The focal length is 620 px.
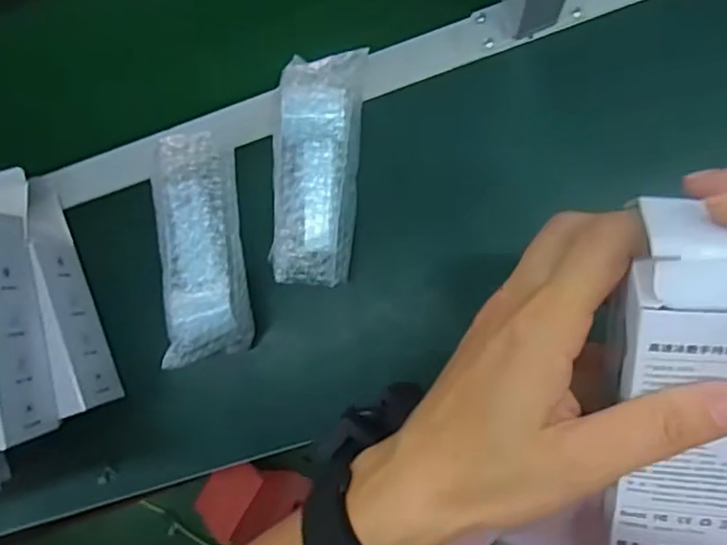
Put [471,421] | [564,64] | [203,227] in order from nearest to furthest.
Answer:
[471,421]
[203,227]
[564,64]

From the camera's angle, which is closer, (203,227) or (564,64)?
(203,227)

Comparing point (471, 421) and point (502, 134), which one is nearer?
point (471, 421)

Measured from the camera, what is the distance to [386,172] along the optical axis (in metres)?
0.605

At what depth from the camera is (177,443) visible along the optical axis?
2.215 ft

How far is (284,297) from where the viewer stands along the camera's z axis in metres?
0.605

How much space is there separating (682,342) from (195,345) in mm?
427

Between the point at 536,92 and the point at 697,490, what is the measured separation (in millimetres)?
483

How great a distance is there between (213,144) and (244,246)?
0.096m

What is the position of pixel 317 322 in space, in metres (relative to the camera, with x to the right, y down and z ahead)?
(-0.046, 0.050, 0.614)

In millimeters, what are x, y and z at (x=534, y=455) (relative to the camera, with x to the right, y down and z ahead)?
(58, 62, 209)

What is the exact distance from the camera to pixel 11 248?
1.767 feet

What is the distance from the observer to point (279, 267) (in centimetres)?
54.7

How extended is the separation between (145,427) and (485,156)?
46.0 cm

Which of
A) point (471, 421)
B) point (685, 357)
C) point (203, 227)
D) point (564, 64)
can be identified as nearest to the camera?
point (685, 357)

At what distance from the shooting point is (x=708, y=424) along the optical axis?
19.2 centimetres

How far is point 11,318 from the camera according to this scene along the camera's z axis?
20.50 inches

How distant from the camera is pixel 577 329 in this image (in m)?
0.216

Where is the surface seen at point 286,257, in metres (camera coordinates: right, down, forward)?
(-0.068, -0.013, 0.544)

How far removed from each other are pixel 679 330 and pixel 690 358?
0.44 inches

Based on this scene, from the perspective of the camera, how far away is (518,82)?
621 mm

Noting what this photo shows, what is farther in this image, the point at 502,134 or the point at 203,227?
the point at 502,134

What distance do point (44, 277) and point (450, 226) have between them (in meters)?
0.390
